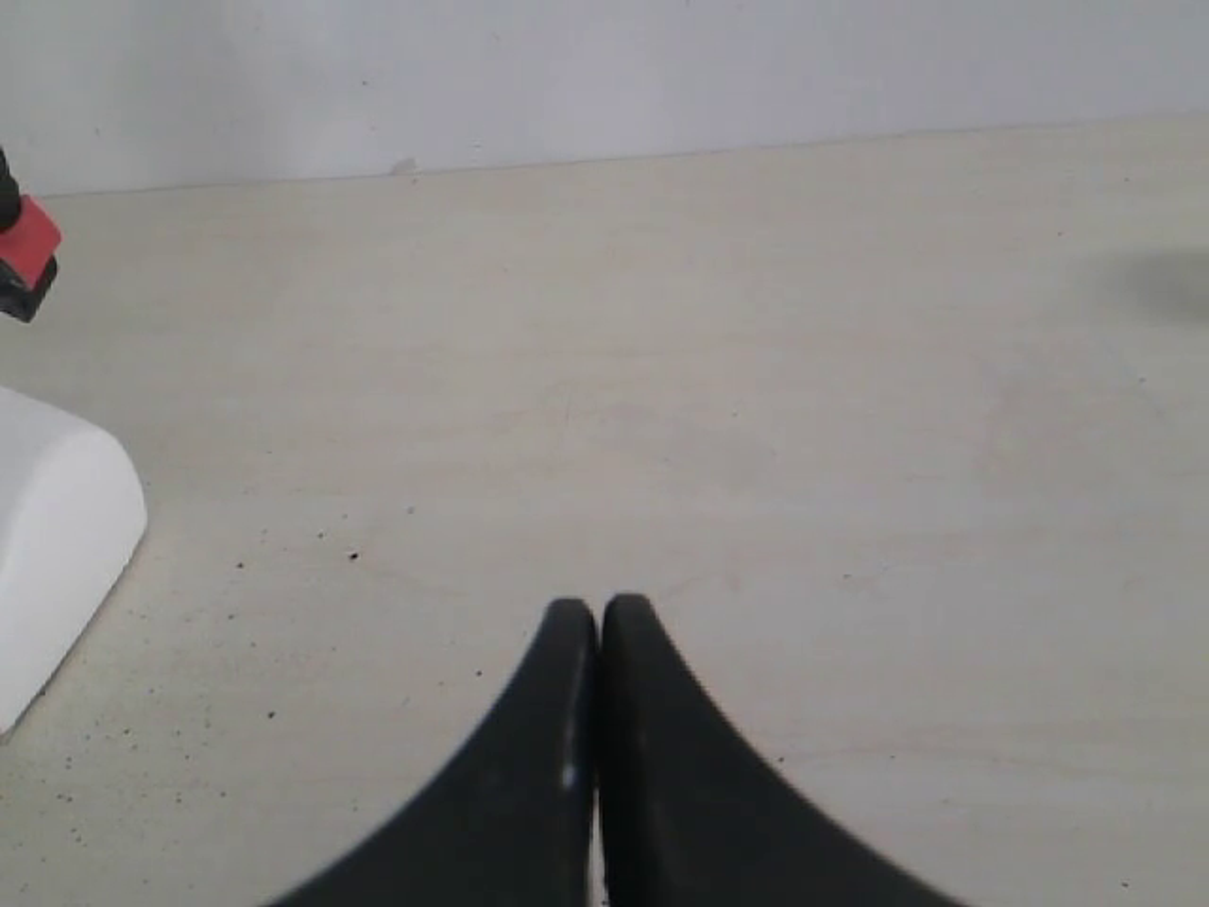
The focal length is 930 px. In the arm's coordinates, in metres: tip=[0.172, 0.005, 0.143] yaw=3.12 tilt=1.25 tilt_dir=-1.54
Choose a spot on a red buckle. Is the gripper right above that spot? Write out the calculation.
Red buckle: pixel (31, 240)
Spot straight below the gripper: below the image
Offset right in the image ≈ -0.191 m
Offset up in the image ≈ 0.202 m
Image right, in the arm's axes = (cos(yaw), sin(yaw)) = (cos(3.12), sin(3.12)) = (-1.000, 0.022)
Image up, in the arm's axes = (-sin(yaw), cos(yaw)) = (-0.022, -1.000)
Move = offset right × image right + offset up × image up = -0.191 × (-1.000, 0.022) + 0.202 × (-0.022, -1.000) = (0.187, -0.206) m
Goal = tip + move = (0.172, 0.005) + (0.187, -0.206) = (0.359, -0.201) m
Distance to move = √(0.187² + (-0.206)²) = 0.278 m
Lined up (within 0.02 m)? 0.278 ≥ 0.02, so no
